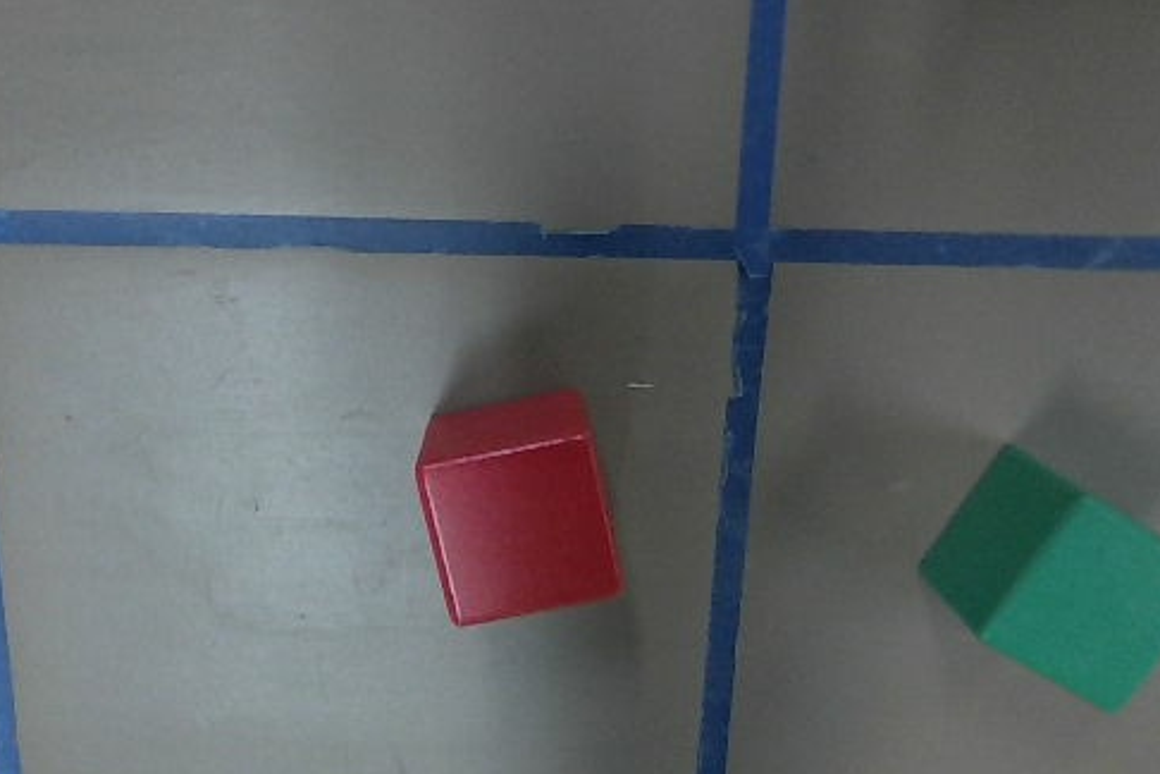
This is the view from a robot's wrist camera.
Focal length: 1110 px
Q: Let's figure out how wide the red block is.
(A) 0.023 m
(B) 0.011 m
(C) 0.048 m
(D) 0.104 m
A: C
Q: how far away is the red block from the camera in this shot
(A) 0.294 m
(B) 0.479 m
A: A
